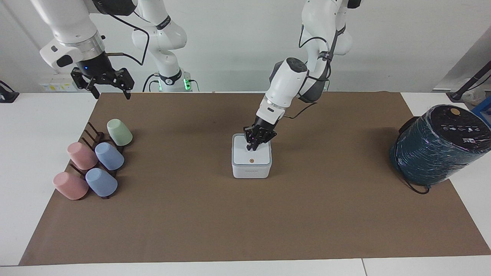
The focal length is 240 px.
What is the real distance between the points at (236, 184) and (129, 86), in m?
0.52
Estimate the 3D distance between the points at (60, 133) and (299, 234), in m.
1.11
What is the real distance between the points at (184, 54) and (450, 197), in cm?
175.2
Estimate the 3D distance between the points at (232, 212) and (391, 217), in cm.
59.2
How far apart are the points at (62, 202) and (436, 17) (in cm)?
238.5
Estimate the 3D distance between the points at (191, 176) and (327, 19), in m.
0.74
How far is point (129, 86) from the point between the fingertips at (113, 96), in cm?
9.1
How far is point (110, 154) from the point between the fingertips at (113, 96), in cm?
27.6
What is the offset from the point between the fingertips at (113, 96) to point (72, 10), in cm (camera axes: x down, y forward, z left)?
-13.2, -24.3, -5.4
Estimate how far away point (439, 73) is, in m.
2.02
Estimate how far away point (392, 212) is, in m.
0.89
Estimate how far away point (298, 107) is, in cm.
118.3
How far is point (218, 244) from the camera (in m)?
0.81
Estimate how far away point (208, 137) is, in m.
1.07
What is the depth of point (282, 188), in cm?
93.1
